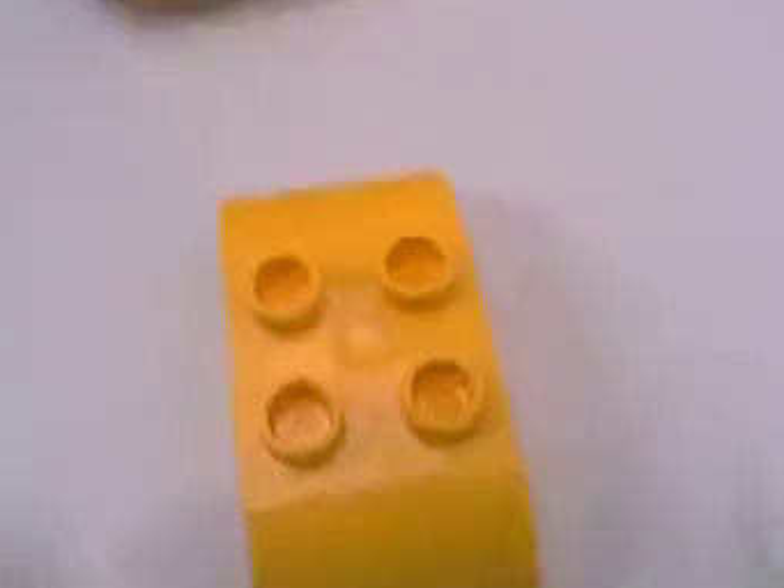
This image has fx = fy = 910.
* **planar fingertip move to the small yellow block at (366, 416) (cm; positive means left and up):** 0.1, 0.3
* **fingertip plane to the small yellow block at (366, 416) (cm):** 1.0
